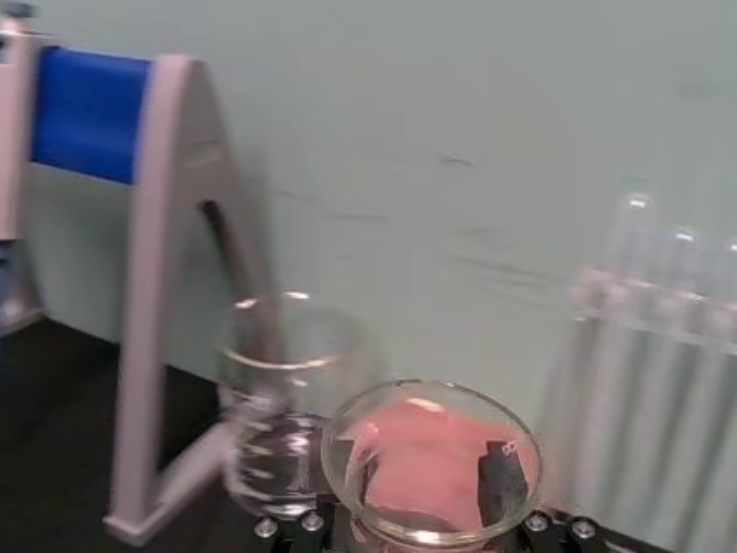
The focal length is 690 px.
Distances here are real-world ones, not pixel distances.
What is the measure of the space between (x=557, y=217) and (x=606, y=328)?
0.07m

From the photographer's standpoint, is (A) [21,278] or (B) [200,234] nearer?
(B) [200,234]

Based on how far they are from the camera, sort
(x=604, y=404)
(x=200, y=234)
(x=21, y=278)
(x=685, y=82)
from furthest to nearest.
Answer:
(x=21, y=278)
(x=200, y=234)
(x=604, y=404)
(x=685, y=82)

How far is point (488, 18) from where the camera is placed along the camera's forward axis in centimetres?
35.6

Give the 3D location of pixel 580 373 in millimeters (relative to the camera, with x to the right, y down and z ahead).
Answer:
(126, 58, 404)

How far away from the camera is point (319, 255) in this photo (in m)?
0.47

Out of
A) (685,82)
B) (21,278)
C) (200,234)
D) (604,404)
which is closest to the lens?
(685,82)

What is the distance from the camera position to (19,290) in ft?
2.08

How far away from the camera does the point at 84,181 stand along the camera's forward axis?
1.865ft

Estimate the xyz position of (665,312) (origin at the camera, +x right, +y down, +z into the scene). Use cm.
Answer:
(15.6, 1.9, 35.6)

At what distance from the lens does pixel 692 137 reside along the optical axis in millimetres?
327

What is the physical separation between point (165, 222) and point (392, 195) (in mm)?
138

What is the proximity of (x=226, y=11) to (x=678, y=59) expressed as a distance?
27.6 centimetres

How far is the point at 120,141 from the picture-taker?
38.1 cm

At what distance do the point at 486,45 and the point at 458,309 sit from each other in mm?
160

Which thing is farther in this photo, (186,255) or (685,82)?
(186,255)

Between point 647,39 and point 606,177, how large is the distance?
2.83 inches

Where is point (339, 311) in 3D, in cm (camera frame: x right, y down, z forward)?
(-1.9, 2.2, 44.3)

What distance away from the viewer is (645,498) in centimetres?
41.2

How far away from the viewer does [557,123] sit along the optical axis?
14.09 inches

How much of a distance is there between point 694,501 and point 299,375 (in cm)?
24.2

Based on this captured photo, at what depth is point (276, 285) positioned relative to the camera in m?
0.50

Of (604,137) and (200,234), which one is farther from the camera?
(200,234)
